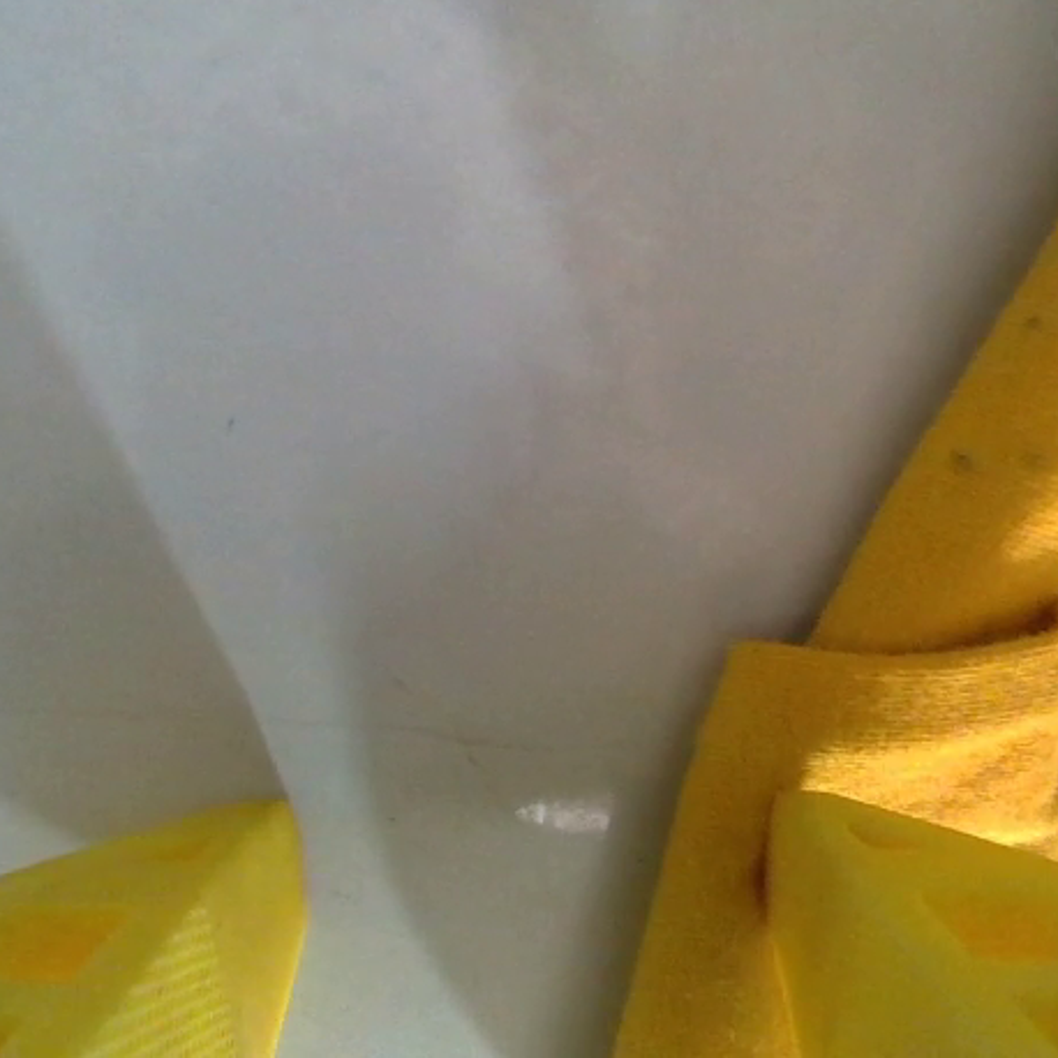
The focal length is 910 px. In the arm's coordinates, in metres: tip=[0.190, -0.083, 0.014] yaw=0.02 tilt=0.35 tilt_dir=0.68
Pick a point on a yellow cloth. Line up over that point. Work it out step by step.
Yellow cloth: pixel (985, 687)
Where the gripper would land: (530, 837)
Gap right in the image: about 0.044 m
Gap up in the image: about 0.015 m
Image right, in the arm's axes = (cos(yaw), sin(yaw)) = (cos(0.02), sin(0.02)) = (1.000, 0.020)
Image up, in the arm's axes = (-sin(yaw), cos(yaw)) = (-0.020, 1.000)
Move = gap right * image right + gap up * image up = 0.044 * (1.000, 0.020) + 0.015 * (-0.020, 1.000) = (0.044, 0.016) m
New position = tip + move = (0.190, -0.083) + (0.044, 0.016) = (0.234, -0.067) m
Length of the move = sqrt(0.044^2 + 0.016^2) = 0.047 m
Lined up already (within 0.02 m)? 0.047 >= 0.02, so no
